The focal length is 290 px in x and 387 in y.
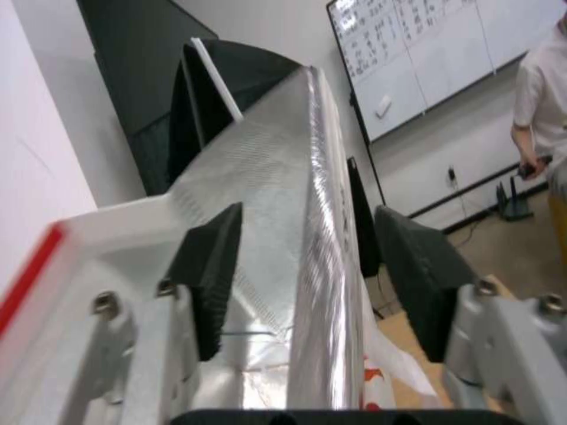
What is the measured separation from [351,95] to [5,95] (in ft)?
6.388

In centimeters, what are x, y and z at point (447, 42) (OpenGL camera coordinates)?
(115.1, 91.7, -202.2)

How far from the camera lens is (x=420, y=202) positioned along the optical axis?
2.611 m

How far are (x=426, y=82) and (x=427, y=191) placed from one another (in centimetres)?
79.2

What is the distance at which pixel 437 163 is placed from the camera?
8.293 ft

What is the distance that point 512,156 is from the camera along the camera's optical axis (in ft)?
7.897

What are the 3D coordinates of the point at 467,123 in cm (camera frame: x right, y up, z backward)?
(154.7, 58.3, -242.9)

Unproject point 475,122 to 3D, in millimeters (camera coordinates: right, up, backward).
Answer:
(1608, 585, -2421)

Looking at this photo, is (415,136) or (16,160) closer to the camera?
(16,160)

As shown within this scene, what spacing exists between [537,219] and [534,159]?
1058mm

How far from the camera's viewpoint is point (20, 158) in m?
0.882

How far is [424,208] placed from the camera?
2603 mm

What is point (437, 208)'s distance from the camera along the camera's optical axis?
2.590 m

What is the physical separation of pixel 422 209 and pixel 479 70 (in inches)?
37.02

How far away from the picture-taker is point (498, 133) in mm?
2406

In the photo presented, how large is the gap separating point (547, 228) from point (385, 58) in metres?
1.440

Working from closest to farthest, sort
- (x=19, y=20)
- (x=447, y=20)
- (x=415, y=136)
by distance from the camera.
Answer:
(x=19, y=20), (x=447, y=20), (x=415, y=136)

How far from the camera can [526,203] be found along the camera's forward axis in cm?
230.6

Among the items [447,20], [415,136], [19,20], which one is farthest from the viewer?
[415,136]

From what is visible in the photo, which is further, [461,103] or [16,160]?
[461,103]

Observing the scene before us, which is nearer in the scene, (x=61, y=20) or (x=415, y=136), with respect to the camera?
(x=61, y=20)

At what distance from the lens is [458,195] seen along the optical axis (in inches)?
98.30

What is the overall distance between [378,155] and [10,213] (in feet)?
8.014
